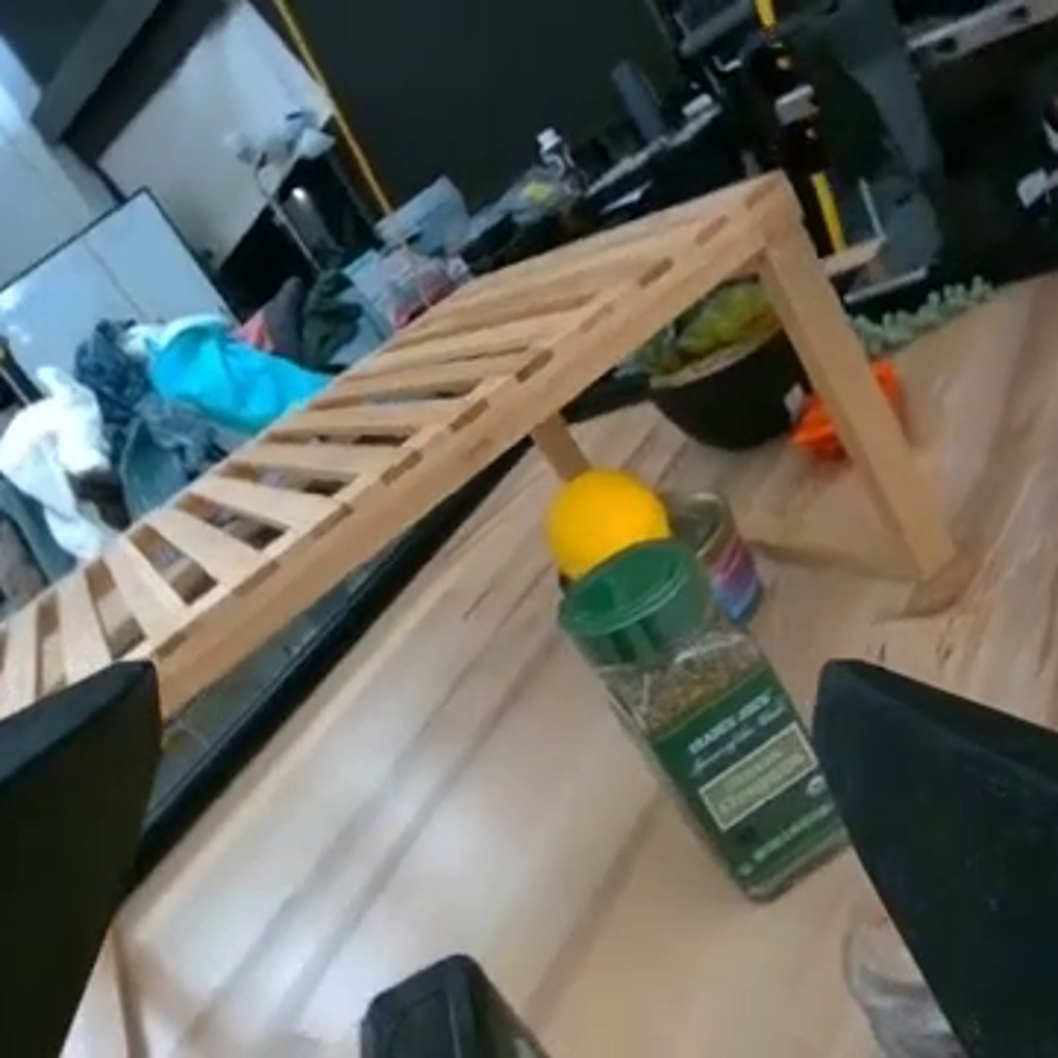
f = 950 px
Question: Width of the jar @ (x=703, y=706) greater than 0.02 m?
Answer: yes

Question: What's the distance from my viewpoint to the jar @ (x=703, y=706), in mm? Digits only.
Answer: 267

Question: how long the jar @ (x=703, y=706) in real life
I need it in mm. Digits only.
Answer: 111

